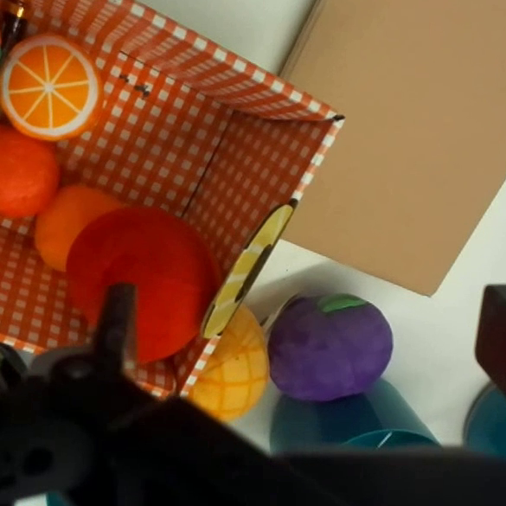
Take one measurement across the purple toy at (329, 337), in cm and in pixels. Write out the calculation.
Physical span ~ 7.0 cm
Opposite edges: (327, 294), (332, 401)
Span in pixels = sqrt((332 - 327)**2 + (401 - 294)**2) = 107 px
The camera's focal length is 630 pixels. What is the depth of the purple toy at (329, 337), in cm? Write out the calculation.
Depth = focal length * physical span / span in pixels = 630 * 7.0 / 107 = 41.2 cm
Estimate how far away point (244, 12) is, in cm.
37.8
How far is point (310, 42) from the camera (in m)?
0.379
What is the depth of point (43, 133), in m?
0.342
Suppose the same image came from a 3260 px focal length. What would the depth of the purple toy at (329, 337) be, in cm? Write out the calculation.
Depth = focal length * physical span / span in pixels = 3260 * 7.0 / 107 = 213.3 cm
